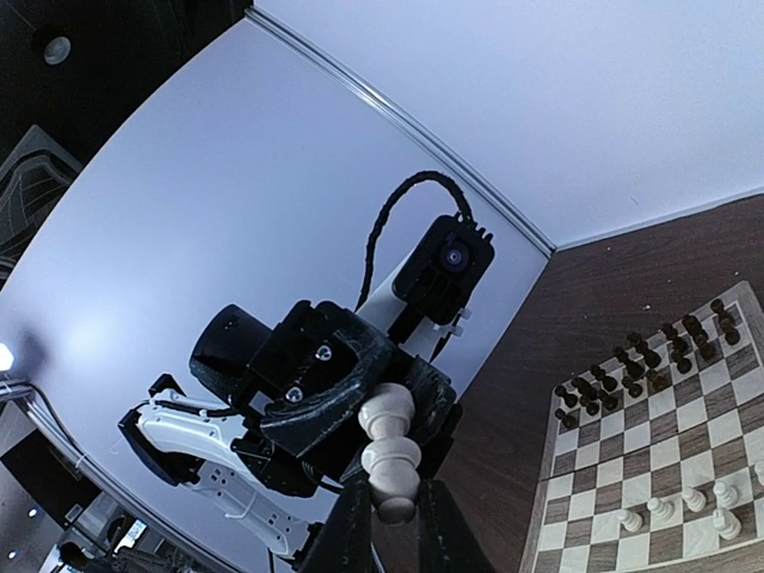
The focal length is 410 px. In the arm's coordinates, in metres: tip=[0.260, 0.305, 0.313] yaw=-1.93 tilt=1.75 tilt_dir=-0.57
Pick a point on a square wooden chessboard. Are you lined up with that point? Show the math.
Square wooden chessboard: at (690, 435)
Spot straight below the gripper: (394, 499)
Error right in the picture: about 0.090 m
Error up in the picture: about 0.167 m
Picture right, in the arm's axes = (cos(yaw), sin(yaw)) = (cos(-1.93), sin(-1.93)) = (-0.352, -0.936)
Picture up, in the arm's axes = (-sin(yaw), cos(yaw)) = (0.936, -0.352)
Move = error right * picture right + error up * picture up = 0.090 * (-0.352, -0.936) + 0.167 * (0.936, -0.352) = (0.125, -0.143) m
New position = tip + move = (0.260, 0.305) + (0.125, -0.143) = (0.385, 0.162) m
Distance to move = sqrt(0.125^2 + (-0.143)^2) = 0.190 m
Lined up (within 0.02 m)? 0.190 >= 0.02, so no
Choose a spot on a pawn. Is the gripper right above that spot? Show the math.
Pawn: at (561, 390)
Spot straight below the gripper: (394, 499)
Error right in the picture: about 0.037 m
Error up in the picture: about 0.337 m
Picture right, in the arm's axes = (cos(yaw), sin(yaw)) = (cos(-1.93), sin(-1.93)) = (-0.352, -0.936)
Picture up, in the arm's axes = (-sin(yaw), cos(yaw)) = (0.936, -0.352)
Move = error right * picture right + error up * picture up = 0.037 * (-0.352, -0.936) + 0.337 * (0.936, -0.352) = (0.302, -0.153) m
New position = tip + move = (0.260, 0.305) + (0.302, -0.153) = (0.562, 0.152) m
Distance to move = sqrt(0.302^2 + (-0.153)^2) = 0.339 m
Lined up (within 0.02 m)? 0.339 >= 0.02, so no
